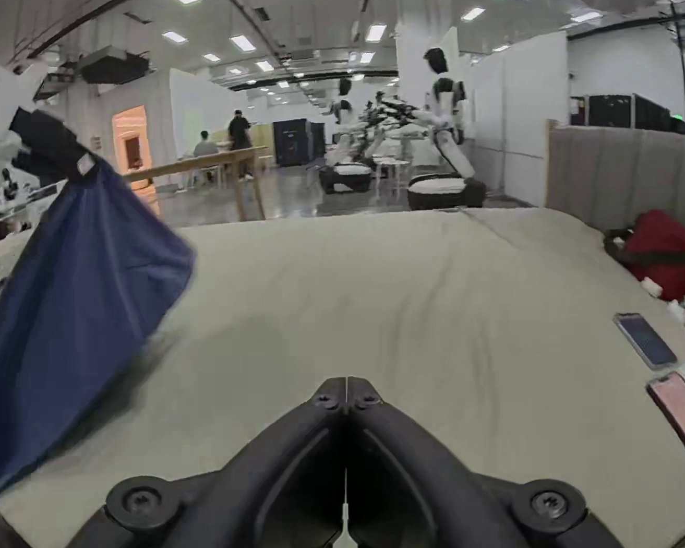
What's nearer the camera in this picture, the surface at 455,203 or the surface at 344,75? Return JSON.
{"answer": "surface at 455,203"}

Next, the distance between the surface at 455,203 and the surface at 155,173. Give it in centimetres. Return JSON.
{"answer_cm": 235}

depth check: the surface at 457,226 beyond the surface at 337,39? Return JSON.
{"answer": false}

Compute the depth of the surface at 309,309 in camera coordinates. Give it in centimetres. Return JSON.
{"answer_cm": 51}

